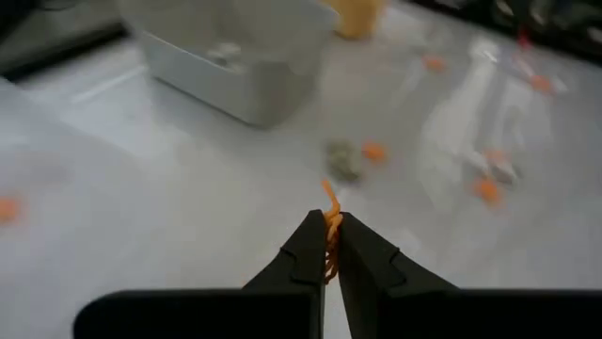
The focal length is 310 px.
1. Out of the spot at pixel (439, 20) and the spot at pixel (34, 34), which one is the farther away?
The spot at pixel (439, 20)
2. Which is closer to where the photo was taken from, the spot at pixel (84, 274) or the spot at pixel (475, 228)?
The spot at pixel (84, 274)
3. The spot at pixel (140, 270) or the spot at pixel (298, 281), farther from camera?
The spot at pixel (140, 270)
